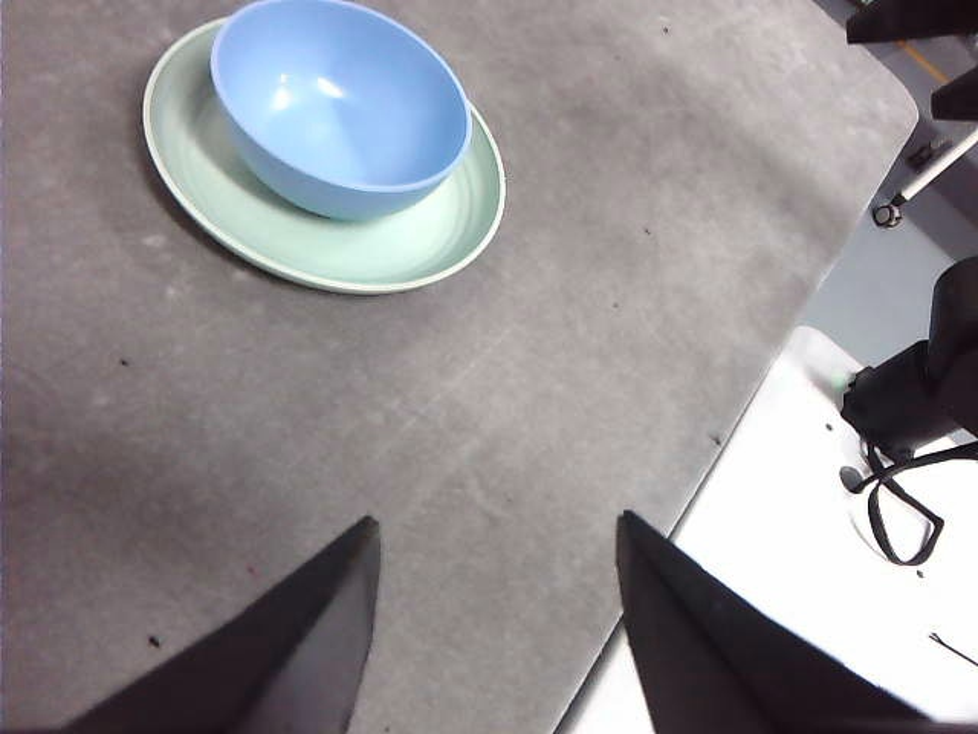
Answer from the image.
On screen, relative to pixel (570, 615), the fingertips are higher.
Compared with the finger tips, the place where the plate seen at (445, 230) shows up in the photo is higher.
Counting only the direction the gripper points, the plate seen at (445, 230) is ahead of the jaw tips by 13 in.
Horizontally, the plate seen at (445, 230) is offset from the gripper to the left.
